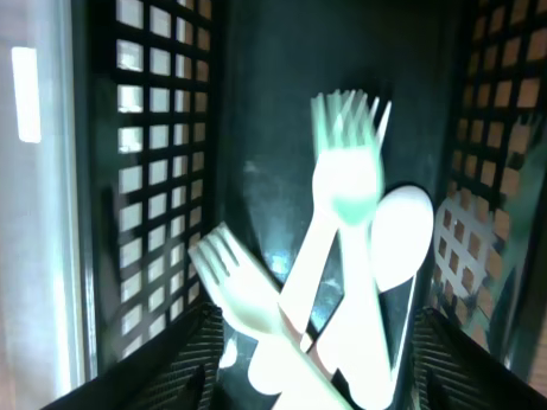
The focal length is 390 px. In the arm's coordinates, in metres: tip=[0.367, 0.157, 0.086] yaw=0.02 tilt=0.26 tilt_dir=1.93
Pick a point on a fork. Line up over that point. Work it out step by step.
Fork: pixel (239, 286)
Where the gripper would land: (333, 236)
Offset right in the image ≈ -0.041 m
Offset up in the image ≈ -0.022 m
Image right, in the arm's axes = (cos(yaw), sin(yaw)) = (cos(0.02), sin(0.02)) = (1.000, 0.020)
Image up, in the arm's axes = (-sin(yaw), cos(yaw)) = (-0.020, 1.000)
Move = offset right × image right + offset up × image up = -0.041 × (1.000, 0.020) + (-0.022) × (-0.020, 1.000) = (-0.041, -0.023) m
New position = tip + move = (0.367, 0.157) + (-0.041, -0.023) = (0.326, 0.134) m
Length of the move = √((-0.041)² + (-0.023)²) = 0.047 m
Lined up to begin with (within 0.02 m)? 0.047 ≥ 0.02, so no
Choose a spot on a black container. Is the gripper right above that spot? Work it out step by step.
Black container: pixel (265, 44)
Where the gripper would land: (333, 236)
Offset right in the image ≈ -0.030 m
Offset up in the image ≈ 0.086 m
Image right, in the arm's axes = (cos(yaw), sin(yaw)) = (cos(0.02), sin(0.02)) = (1.000, 0.020)
Image up, in the arm's axes = (-sin(yaw), cos(yaw)) = (-0.020, 1.000)
Move = offset right × image right + offset up × image up = -0.030 × (1.000, 0.020) + 0.086 × (-0.020, 1.000) = (-0.032, 0.085) m
New position = tip + move = (0.367, 0.157) + (-0.032, 0.085) = (0.335, 0.242) m
Length of the move = √((-0.032)² + 0.085²) = 0.091 m
Lined up (within 0.02 m)? 0.091 ≥ 0.02, so no
